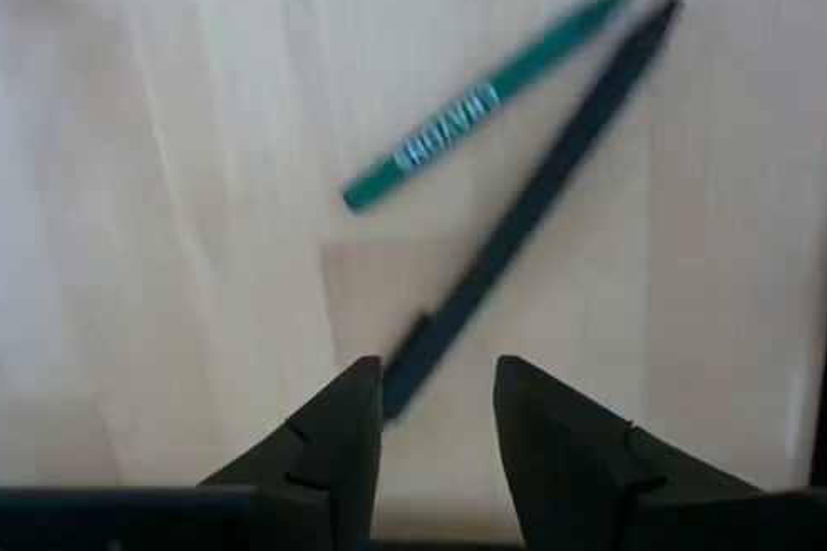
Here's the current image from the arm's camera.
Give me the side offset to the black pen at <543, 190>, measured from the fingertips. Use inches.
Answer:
1.3 inches to the right
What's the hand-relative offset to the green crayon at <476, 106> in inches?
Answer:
0.5 inches to the right / 2.1 inches up / 2.3 inches forward
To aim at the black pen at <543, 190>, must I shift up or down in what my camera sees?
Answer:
up
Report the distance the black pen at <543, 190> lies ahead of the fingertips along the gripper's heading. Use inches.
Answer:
approx. 2.1 inches
